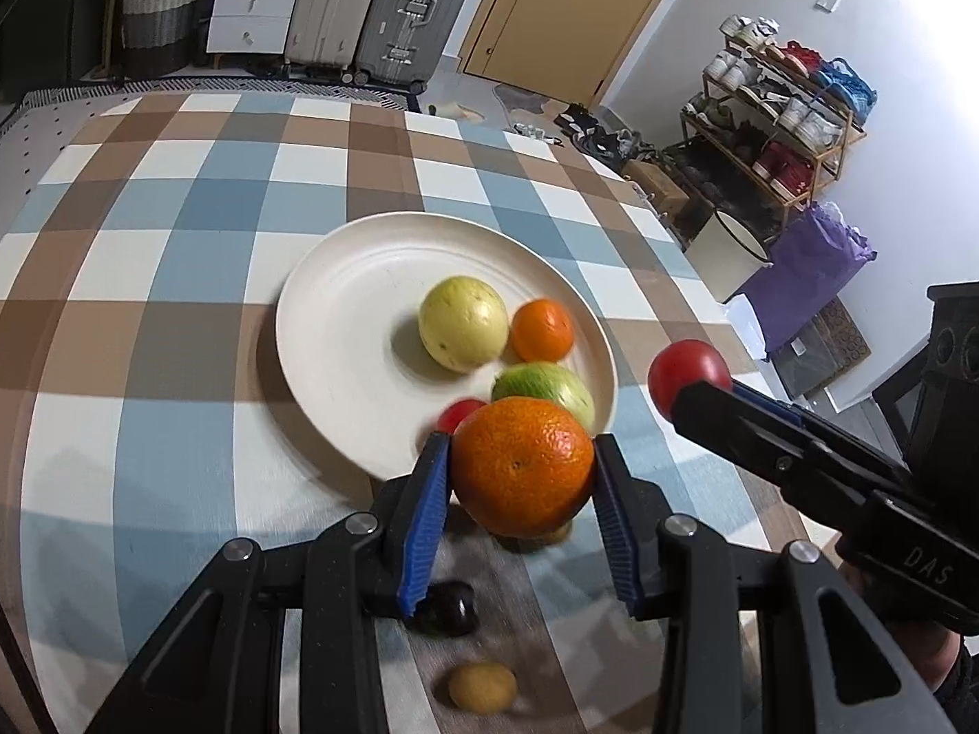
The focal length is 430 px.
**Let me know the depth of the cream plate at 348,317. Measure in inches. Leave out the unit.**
9

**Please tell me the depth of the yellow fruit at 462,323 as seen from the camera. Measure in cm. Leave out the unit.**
21

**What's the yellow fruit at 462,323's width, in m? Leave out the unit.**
0.05

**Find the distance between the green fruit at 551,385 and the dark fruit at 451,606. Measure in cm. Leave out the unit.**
11

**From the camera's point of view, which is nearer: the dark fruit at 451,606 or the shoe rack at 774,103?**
dark fruit

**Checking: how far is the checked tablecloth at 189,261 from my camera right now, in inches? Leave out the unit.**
8

